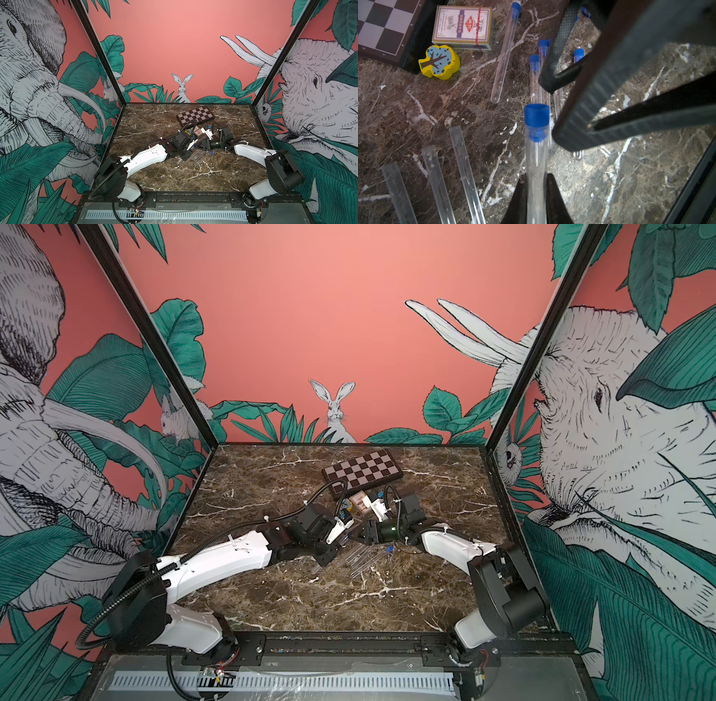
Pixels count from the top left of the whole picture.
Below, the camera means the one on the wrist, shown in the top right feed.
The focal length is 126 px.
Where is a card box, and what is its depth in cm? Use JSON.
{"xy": [462, 27], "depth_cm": 19.7}
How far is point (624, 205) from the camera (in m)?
0.183
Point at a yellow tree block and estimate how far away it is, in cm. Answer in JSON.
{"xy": [439, 61], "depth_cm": 19.3}
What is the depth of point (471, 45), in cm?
20.2
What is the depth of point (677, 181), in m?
0.188
